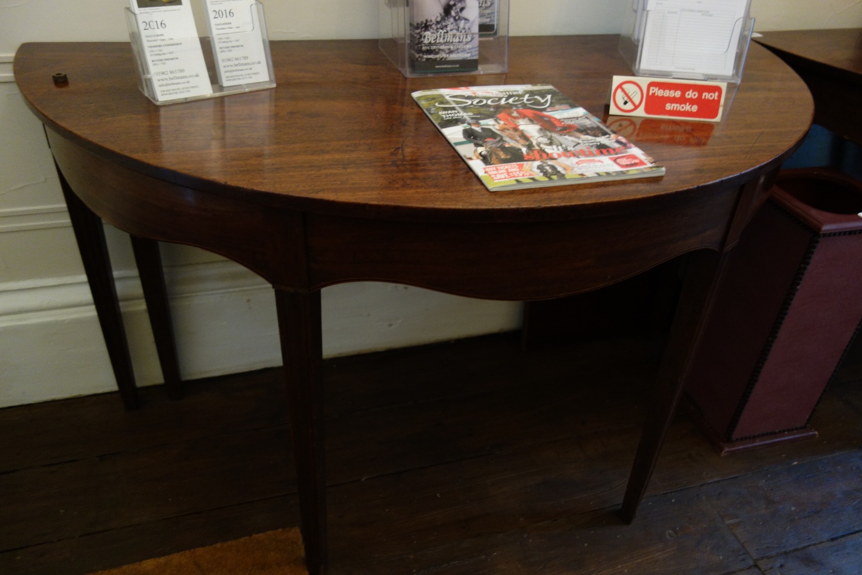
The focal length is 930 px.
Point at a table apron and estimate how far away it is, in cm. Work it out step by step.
Pixel: (400, 243)
Edge pixels: (79, 196), (721, 248)
Size in pixels = √((721 − 79)² + (248 − 196)²) = 644 px
Real size ≈ 78.0 cm
Distance from the camera = focal length × real size / size in pixels = 930 × 78.0 / 644 = 112.6 cm
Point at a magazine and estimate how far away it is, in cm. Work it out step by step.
Pixel: (531, 136)
Edge pixels: (413, 98), (664, 171)
Size in pixels = √((664 − 413)² + (171 − 98)²) = 261 px
Real size ≈ 33.6 cm
Distance from the camera = focal length × real size / size in pixels = 930 × 33.6 / 261 = 119.7 cm
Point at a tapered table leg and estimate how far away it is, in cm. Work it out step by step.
Pixel: (674, 369)
Edge pixels: (627, 522), (710, 253)
Size in pixels = √((710 − 627)² + (522 − 253)²) = 282 px
Real size ≈ 43.4 cm
Distance from the camera = focal length × real size / size in pixels = 930 × 43.4 / 282 = 143.1 cm
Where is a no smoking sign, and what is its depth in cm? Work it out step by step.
Pixel: (667, 98)
Edge pixels: (610, 95), (723, 101)
Size in pixels = √((723 − 610)² + (101 − 95)²) = 113 px
Real size ≈ 15.6 cm
Distance from the camera = focal length × real size / size in pixels = 930 × 15.6 / 113 = 128.4 cm
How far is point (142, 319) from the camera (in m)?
1.80
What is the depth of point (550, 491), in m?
1.70
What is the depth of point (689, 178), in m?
1.13
